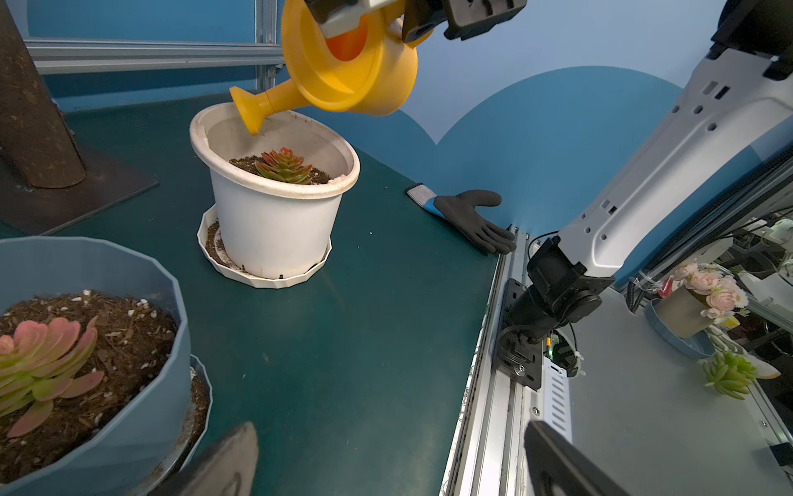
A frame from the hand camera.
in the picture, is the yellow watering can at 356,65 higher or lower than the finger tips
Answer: higher
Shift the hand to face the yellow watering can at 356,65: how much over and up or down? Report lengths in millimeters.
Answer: 28 millimetres left and 125 millimetres up
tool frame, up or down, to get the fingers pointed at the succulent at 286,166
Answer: up
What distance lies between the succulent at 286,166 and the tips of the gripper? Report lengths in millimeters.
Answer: roughly 284 millimetres
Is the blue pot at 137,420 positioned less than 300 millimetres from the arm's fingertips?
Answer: yep
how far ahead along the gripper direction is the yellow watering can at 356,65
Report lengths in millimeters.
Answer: roughly 207 millimetres
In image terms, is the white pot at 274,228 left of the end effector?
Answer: yep
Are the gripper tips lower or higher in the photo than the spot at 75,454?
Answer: higher
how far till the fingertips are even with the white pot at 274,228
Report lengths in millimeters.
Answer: roughly 209 millimetres
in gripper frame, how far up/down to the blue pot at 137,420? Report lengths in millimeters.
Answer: 35 millimetres down
